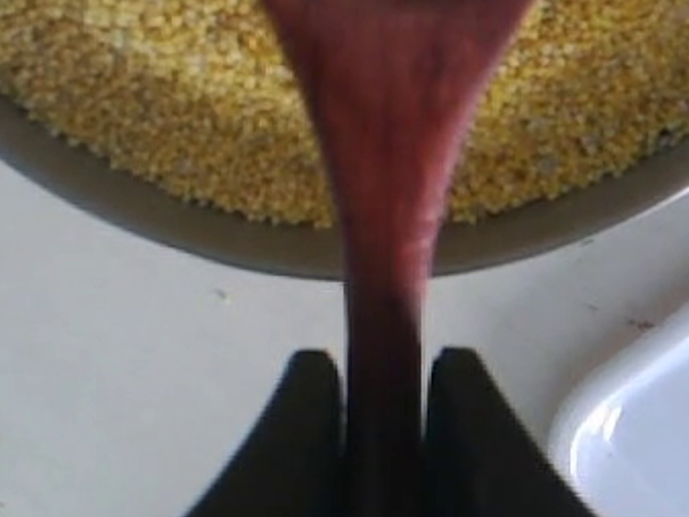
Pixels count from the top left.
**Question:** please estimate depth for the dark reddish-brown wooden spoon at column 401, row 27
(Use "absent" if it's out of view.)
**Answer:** 92 millimeters from the camera.

